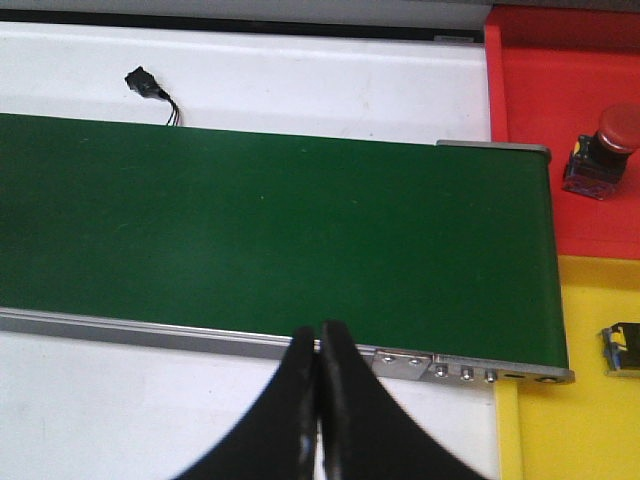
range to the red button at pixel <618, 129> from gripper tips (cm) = 32.0
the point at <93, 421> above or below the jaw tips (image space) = below
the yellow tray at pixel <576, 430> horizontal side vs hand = right
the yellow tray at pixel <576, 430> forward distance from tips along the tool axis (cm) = 16.2
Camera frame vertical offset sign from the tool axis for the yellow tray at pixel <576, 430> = down
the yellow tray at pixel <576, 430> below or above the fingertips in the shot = below
